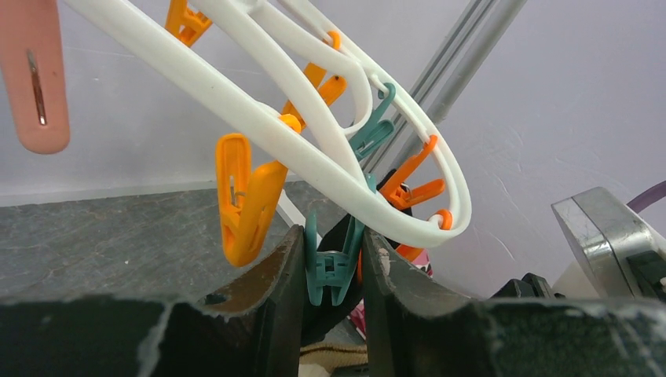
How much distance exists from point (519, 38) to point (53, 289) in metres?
0.804

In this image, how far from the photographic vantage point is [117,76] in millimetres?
442

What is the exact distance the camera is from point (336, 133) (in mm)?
113

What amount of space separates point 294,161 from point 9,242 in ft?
1.796

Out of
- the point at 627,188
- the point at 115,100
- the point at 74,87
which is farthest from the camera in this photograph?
the point at 627,188

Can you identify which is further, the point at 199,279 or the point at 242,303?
the point at 199,279

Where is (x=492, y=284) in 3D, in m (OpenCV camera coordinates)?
(0.307, 0.190, 0.675)

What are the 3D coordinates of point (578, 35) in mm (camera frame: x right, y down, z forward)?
(376, -241, 526)

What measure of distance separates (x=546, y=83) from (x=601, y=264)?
1.785 ft

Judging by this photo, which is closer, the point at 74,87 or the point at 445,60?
the point at 74,87

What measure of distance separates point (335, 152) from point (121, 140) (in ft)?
1.714

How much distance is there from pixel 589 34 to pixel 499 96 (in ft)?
0.514

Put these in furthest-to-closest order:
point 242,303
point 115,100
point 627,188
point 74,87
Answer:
point 627,188, point 115,100, point 74,87, point 242,303

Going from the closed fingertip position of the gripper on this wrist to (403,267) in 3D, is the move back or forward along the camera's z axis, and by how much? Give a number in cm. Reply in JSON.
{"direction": "back", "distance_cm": 5.4}

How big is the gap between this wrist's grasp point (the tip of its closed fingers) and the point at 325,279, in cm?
2.3

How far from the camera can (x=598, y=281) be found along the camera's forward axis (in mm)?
134

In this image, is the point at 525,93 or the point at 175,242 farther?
the point at 525,93

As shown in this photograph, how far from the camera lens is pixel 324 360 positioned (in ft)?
0.648

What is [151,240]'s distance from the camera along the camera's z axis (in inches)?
20.68

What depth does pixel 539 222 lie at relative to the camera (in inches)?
23.56

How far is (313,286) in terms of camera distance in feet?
0.435

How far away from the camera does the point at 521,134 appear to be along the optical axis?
1.988ft

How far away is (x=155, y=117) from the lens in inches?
20.19

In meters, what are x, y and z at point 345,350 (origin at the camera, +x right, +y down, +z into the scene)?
(0.004, 0.094, 0.198)

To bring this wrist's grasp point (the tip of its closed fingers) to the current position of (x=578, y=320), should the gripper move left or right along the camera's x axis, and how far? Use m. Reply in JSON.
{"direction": "right", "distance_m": 0.025}

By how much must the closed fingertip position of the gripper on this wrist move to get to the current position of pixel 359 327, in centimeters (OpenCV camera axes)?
(3.7, 21.1, 41.6)

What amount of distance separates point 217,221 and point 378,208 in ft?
1.765
